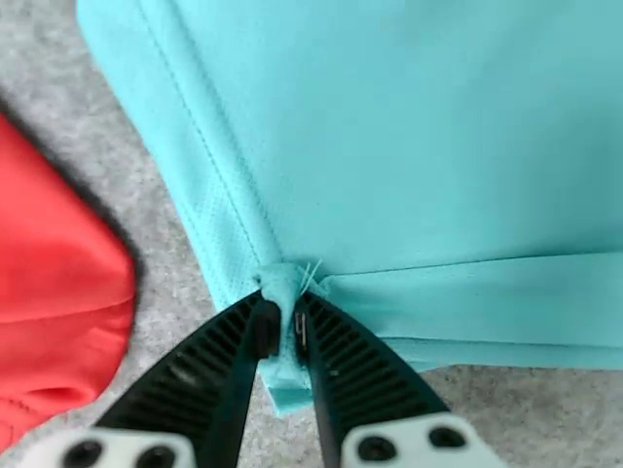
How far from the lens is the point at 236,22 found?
10.7 centimetres

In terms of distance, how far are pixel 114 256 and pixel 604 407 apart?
174mm

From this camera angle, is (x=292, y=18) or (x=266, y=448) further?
(x=266, y=448)

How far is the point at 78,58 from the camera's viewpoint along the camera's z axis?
11.2cm

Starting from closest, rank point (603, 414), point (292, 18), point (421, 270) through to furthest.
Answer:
point (292, 18) → point (421, 270) → point (603, 414)

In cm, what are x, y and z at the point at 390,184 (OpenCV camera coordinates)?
(2.5, -1.2, 12.3)

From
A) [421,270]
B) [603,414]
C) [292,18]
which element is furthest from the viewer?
[603,414]

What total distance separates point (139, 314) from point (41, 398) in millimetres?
36

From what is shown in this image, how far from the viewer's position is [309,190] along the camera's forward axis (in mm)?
124

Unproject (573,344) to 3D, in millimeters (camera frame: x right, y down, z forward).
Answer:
(79, 34, 128)

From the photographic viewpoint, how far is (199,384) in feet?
0.294

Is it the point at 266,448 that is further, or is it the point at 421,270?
the point at 266,448

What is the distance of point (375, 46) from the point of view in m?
0.109

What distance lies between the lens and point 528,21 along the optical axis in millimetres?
106

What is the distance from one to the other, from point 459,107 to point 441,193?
0.023 meters

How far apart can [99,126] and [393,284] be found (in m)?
0.092

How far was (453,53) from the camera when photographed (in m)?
0.110

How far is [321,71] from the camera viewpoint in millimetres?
112

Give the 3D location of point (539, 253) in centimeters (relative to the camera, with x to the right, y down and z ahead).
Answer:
(6.7, 0.7, 12.5)

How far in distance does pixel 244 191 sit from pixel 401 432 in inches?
2.87

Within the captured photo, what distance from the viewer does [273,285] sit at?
0.394ft

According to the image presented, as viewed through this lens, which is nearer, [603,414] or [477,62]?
[477,62]

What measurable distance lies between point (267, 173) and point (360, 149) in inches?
1.03
